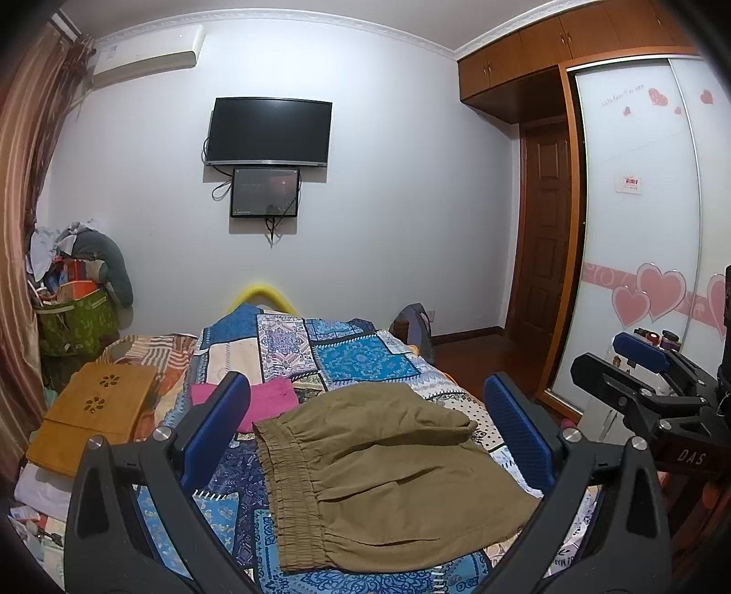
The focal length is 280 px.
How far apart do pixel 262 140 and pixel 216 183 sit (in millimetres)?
374

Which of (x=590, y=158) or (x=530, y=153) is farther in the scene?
(x=530, y=153)

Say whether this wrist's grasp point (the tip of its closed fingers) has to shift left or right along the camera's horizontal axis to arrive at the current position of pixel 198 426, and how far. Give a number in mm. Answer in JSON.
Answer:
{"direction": "left", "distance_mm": 59}

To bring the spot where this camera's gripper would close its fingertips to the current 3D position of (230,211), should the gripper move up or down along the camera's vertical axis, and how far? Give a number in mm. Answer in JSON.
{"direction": "up", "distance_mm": 518}

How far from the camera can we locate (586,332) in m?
1.164

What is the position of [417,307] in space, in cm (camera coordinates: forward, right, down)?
(199.6, 36.5, 9.1)

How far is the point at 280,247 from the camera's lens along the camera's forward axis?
167.3 cm

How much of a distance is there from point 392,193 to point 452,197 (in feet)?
1.767

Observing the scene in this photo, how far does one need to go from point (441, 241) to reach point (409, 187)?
1.619 feet

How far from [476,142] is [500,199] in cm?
57.6

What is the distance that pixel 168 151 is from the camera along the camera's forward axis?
1232 mm

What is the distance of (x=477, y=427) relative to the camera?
1.705 feet

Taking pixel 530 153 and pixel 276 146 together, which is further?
pixel 530 153

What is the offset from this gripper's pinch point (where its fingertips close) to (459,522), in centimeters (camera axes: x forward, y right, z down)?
(11.7, 11.4, 24.6)

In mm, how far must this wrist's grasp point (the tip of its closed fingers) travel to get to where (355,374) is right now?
625

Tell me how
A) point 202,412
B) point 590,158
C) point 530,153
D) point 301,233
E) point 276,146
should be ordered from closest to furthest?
1. point 202,412
2. point 590,158
3. point 276,146
4. point 301,233
5. point 530,153

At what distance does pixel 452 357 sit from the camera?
2.093 metres

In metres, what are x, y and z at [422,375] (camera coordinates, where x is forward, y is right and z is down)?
(0.737, 0.152, 0.221)

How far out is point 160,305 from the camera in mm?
1429

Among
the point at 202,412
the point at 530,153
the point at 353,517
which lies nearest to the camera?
the point at 202,412

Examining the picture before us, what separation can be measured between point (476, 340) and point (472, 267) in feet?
2.245

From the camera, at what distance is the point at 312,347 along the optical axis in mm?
894

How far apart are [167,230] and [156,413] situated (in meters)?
1.309

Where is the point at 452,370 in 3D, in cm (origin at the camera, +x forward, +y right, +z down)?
(188.8, 60.7, 54.0)

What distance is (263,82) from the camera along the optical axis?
1.329 meters

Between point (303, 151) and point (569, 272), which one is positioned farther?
point (303, 151)

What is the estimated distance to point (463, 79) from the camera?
5.782ft
